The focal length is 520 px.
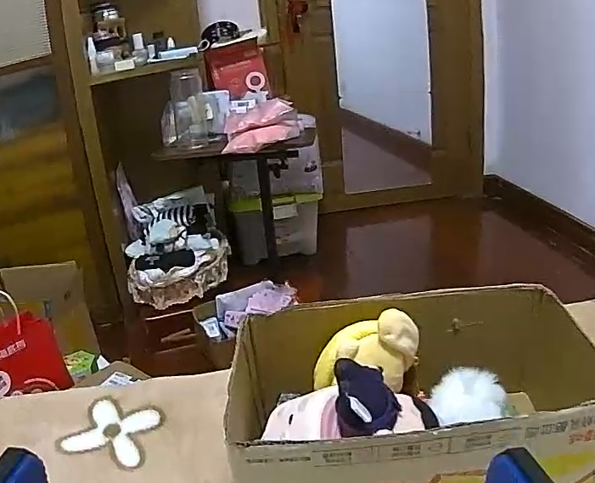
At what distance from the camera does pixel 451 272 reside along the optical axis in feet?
5.432

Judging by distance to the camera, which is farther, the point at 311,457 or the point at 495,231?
the point at 495,231

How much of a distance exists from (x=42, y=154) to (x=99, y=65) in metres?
0.287

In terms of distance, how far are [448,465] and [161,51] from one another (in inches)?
55.04

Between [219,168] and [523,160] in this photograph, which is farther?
[523,160]

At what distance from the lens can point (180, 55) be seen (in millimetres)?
1335

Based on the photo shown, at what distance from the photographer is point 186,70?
4.007ft

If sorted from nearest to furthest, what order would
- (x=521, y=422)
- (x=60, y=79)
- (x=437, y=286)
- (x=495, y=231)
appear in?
1. (x=521, y=422)
2. (x=60, y=79)
3. (x=437, y=286)
4. (x=495, y=231)

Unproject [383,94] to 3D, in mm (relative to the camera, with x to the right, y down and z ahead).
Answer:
(349, -600, 2056)

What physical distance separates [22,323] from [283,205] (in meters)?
0.921

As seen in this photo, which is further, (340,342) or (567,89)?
(567,89)

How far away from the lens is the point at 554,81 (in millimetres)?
1713

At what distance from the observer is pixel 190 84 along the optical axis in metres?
1.240

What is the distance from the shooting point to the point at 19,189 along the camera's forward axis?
1.293m

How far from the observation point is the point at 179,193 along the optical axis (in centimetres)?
158.9

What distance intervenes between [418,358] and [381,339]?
0.218 ft

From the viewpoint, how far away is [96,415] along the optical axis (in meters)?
0.443

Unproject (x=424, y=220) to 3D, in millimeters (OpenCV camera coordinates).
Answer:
(513, -92, 2079)

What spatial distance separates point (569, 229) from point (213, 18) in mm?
1492

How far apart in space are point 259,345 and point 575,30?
5.626 feet

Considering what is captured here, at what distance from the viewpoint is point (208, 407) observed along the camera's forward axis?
447 millimetres

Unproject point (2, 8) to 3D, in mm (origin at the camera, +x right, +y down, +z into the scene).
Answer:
(-710, -600, 1056)

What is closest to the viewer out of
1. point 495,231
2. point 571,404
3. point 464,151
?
point 571,404
